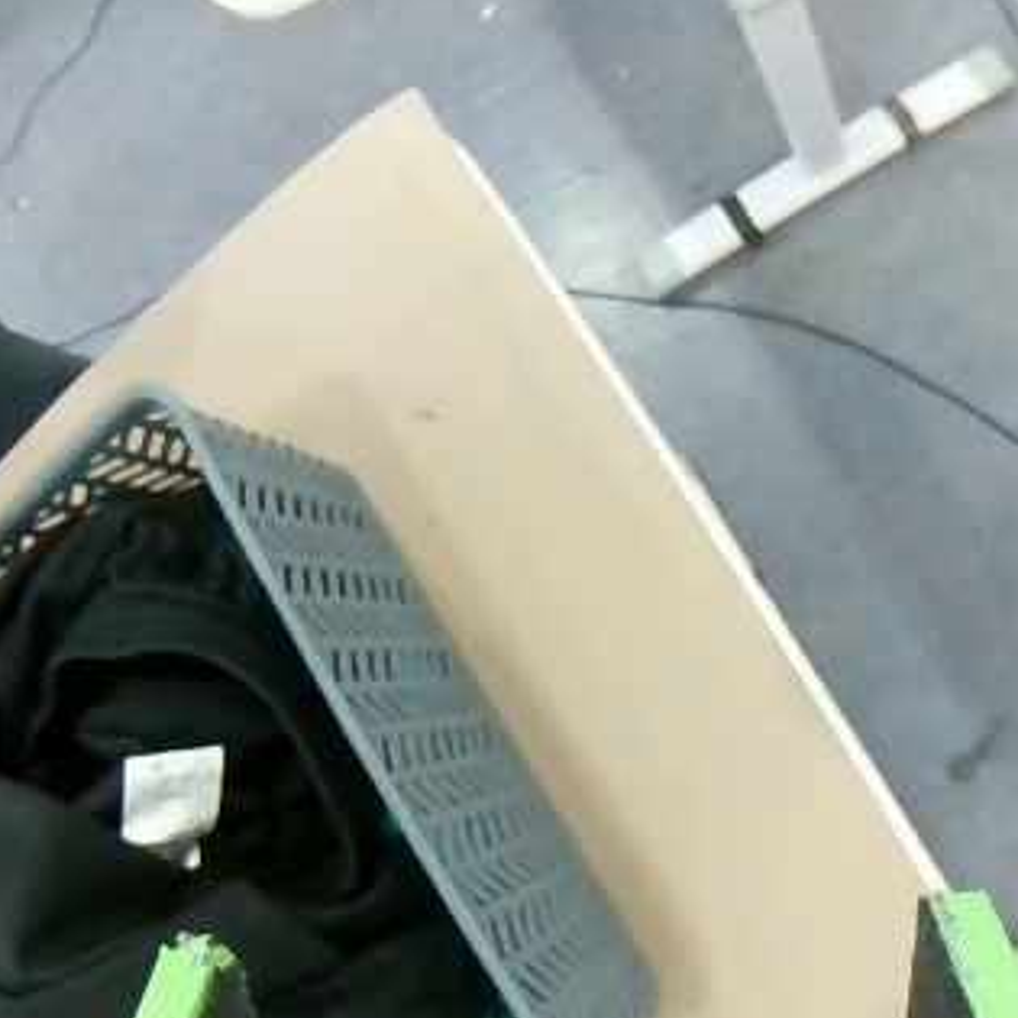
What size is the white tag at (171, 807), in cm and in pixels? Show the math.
Real size ≈ 3.5 cm
Edge pixels: (169, 857), (175, 750)
Apparent size = √((175 − 169)² + (857 − 750)²) = 107 px
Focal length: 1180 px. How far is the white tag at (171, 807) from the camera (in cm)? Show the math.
Depth = focal length × real size / apparent size = 1180 × 3.5 / 107 = 38.6 cm
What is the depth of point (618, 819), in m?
0.464
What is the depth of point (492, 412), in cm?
47.3
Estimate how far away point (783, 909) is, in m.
0.445
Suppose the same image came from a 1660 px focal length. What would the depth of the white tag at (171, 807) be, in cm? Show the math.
Depth = focal length × real size / apparent size = 1660 × 3.5 / 107 = 54.3 cm
